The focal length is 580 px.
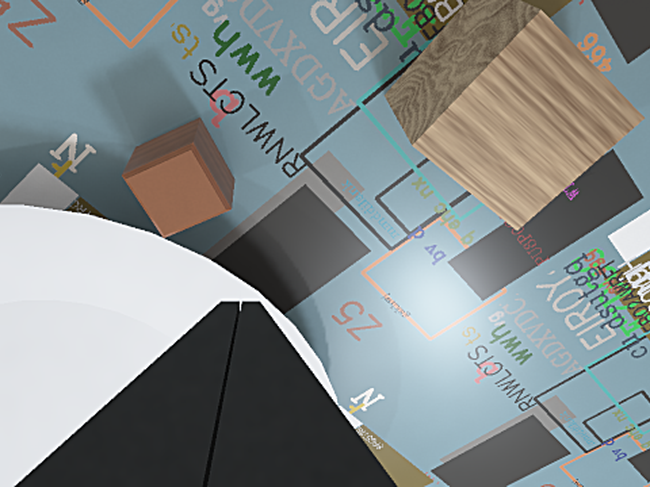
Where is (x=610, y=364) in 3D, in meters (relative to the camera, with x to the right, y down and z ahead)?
(0.123, 0.052, 0.260)

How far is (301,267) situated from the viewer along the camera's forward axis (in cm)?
21.9

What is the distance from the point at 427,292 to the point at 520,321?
1.70 inches

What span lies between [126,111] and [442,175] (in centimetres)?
10.8

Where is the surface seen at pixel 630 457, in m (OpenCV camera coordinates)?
(0.149, 0.105, 0.295)

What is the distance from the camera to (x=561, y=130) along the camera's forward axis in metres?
0.153

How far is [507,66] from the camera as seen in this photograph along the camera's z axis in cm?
14.3

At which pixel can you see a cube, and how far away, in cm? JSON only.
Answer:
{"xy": [180, 179], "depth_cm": 17.0}

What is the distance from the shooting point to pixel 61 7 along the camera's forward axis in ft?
0.540

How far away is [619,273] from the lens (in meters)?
0.234

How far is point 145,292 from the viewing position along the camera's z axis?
0.679 ft

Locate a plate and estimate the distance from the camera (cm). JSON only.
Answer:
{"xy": [12, 334], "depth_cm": 22.0}

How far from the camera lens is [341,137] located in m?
0.194

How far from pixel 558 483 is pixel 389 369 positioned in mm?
124

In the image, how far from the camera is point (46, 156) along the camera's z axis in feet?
0.615

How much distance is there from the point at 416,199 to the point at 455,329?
0.212 feet
